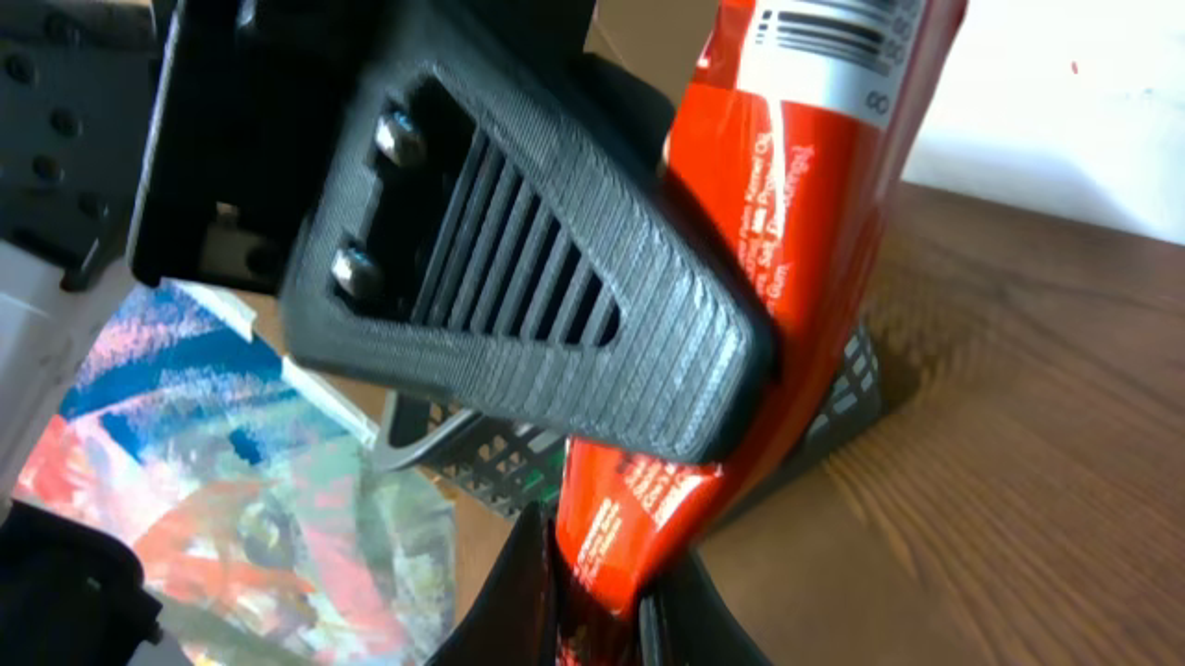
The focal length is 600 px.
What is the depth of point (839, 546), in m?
0.49
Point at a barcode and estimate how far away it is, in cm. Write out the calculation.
Location: (854, 30)
Endpoints: (754, 37), (908, 37)
Apparent size = 908 - 754 = 154 px
Physical size ≈ 1.4 cm
Depth = focal length × physical size / apparent size = 600 × 1.4 / 154 = 5.5 cm
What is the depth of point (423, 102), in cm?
8.5
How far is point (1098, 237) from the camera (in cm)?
55.9
